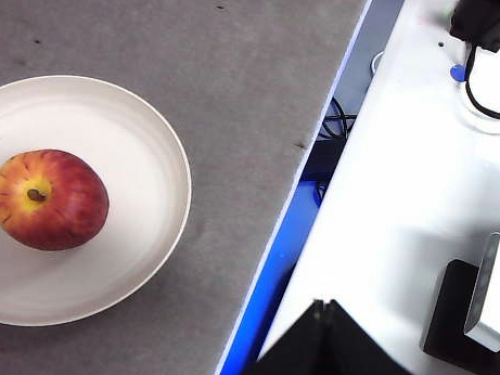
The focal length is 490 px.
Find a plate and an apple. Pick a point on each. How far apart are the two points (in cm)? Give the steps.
Plate: pixel (86, 117), depth ≈ 41.1 cm
Apple: pixel (50, 202), depth ≈ 33.3 cm
Gap across the image ≈ 7.4 cm
Depth gap = 41.1 - 33.3 = 7.8 cm
Distance = sqrt(gap across the image^2 + depth gap^2) = sqrt(7.4^2 + 7.8^2) = 10.8 cm
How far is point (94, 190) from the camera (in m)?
0.362
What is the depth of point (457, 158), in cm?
48.0
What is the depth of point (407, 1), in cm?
53.5
